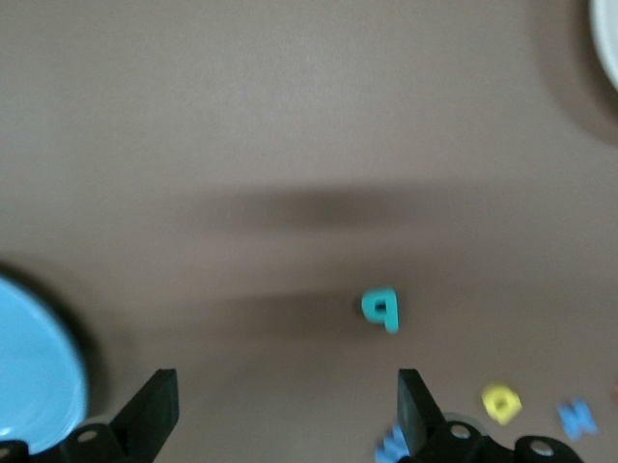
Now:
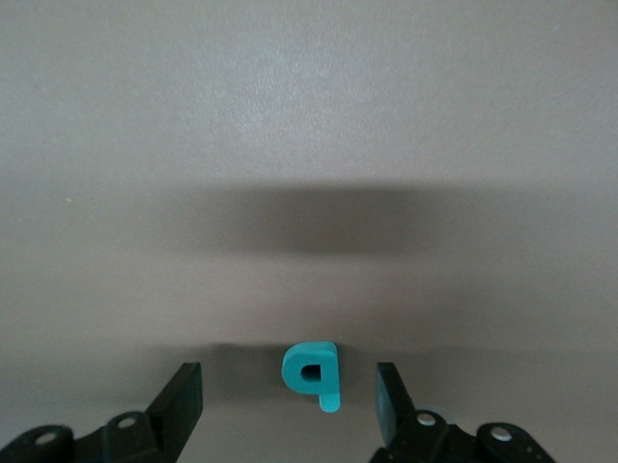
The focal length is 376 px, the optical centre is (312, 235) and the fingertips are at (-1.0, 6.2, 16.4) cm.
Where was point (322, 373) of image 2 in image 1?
[387, 309]
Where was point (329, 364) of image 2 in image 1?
[391, 302]
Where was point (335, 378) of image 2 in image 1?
[395, 311]
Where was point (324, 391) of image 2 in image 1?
[389, 320]
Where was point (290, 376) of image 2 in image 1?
[367, 312]
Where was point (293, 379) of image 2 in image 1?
[369, 314]
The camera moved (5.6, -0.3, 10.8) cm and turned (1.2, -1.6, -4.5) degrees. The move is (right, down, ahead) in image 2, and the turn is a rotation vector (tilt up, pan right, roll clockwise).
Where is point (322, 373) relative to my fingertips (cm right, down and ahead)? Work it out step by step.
Match in image 1: (387, 309)
Lens distortion: small
With the camera's turn undone = (387, 309) rotated by (-1.2, 1.6, 4.5) degrees = (392, 324)
Shift in x = 392 - 322 = 70 px
Pixels from centre = 392 - 312 = 80 px
Depth = (focal length * move right - pixels from centre * move ahead) / shift = (376 * 5.6 - 80 * 10.8) / 70 = (2105.6 - 864) / 70 = 1241.6 / 70 = 17.7 cm
Right of the camera = (x - centre x) * depth / focal length = (322 - 312) * 17.7 / 376 = 0.5 cm
Down from the camera = (y - centre y) * depth / focal length = (373 - 235) * 17.7 / 376 = 6.5 cm
Offset = (right, down, depth) - fingertips = (0.5, 6.5, 17.7) - (-1.0, 6.2, 16.4) = (1.5, 0.3, 1.3) cm
Is that point where the fingertips would close? maybe
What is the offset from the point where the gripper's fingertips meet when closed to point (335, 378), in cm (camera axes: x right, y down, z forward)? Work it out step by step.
Match in image 1: (395, 311)
Lens distortion: small
With the camera's turn undone = (395, 311) rotated by (-1.2, 1.6, 4.5) degrees = (400, 327)
Shift in x = 400 - 335 = 65 px
Pixels from centre = 400 - 312 = 88 px
Depth = (focal length * move right - pixels from centre * move ahead) / shift = (376 * 5.6 - 88 * 10.8) / 65 = (2105.6 - 950.4) / 65 = 1155.2 / 65 = 17.8 cm
Right of the camera = (x - centre x) * depth / focal length = (335 - 312) * 17.8 / 376 = 1.1 cm
Down from the camera = (y - centre y) * depth / focal length = (378 - 235) * 17.8 / 376 = 6.8 cm
Offset = (right, down, depth) - fingertips = (1.1, 6.8, 17.8) - (-1.0, 6.2, 16.4) = (2.1, 0.6, 1.4) cm
Is that point where the fingertips would close? maybe
